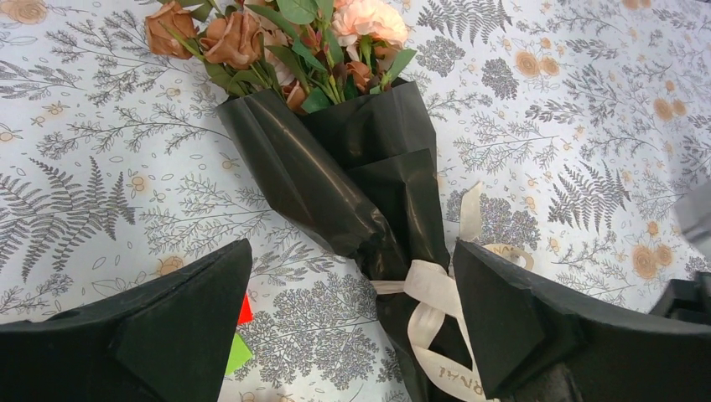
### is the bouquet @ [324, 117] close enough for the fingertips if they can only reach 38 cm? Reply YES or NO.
YES

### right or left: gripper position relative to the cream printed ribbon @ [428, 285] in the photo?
left

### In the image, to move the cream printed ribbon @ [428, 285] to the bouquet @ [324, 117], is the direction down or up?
up

